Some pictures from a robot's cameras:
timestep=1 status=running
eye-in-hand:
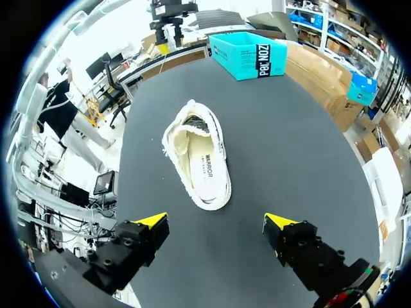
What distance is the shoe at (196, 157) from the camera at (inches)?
10.9 in
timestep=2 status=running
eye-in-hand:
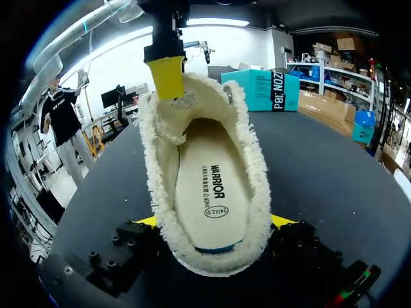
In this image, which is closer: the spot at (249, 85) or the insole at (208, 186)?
The insole at (208, 186)
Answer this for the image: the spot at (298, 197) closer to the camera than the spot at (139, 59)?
Yep
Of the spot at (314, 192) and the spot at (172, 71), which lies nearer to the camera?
The spot at (172, 71)
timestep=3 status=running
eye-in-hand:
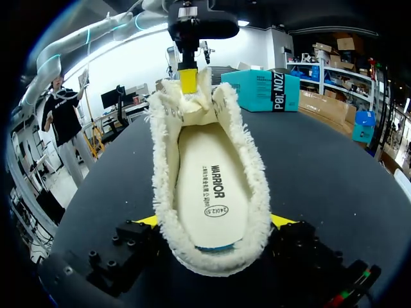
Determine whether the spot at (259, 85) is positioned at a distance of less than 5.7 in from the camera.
Nope
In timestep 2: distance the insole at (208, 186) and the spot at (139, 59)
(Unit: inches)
138.3 in
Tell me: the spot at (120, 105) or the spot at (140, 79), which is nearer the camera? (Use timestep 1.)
The spot at (120, 105)
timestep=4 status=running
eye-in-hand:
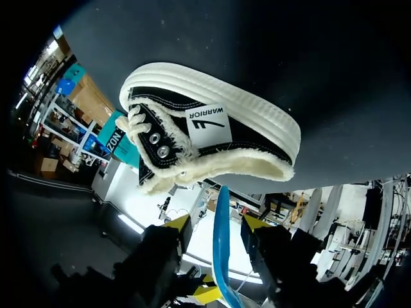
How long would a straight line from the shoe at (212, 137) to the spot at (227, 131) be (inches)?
0.5 in
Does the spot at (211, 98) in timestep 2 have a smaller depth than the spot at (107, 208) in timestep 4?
Yep
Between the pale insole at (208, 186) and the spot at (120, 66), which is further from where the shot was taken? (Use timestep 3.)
The spot at (120, 66)
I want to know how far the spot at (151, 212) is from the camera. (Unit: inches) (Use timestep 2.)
4.9 in
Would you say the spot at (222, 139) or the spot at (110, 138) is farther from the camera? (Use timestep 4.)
The spot at (110, 138)
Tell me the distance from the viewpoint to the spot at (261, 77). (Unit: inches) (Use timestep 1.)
16.7 in
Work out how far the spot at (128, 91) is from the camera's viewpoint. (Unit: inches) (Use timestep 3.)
91.5 in
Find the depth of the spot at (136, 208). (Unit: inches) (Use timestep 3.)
5.0 in
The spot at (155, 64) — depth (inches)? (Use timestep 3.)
87.1 in
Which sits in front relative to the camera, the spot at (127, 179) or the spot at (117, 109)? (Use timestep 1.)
The spot at (127, 179)
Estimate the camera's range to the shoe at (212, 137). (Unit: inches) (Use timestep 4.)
4.2 in
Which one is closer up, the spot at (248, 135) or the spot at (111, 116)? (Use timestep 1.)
The spot at (248, 135)
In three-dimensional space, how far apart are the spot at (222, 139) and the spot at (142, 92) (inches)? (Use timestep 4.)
4.2 in
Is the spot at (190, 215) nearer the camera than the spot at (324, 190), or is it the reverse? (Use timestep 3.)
The spot at (190, 215)
